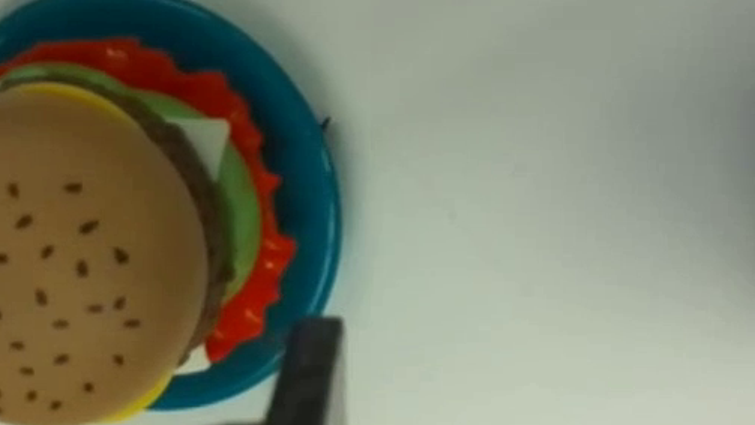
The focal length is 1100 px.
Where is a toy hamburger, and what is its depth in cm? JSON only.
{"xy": [81, 253], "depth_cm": 19.2}
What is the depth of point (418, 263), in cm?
25.2
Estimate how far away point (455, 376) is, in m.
0.26
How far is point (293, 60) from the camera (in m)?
0.24
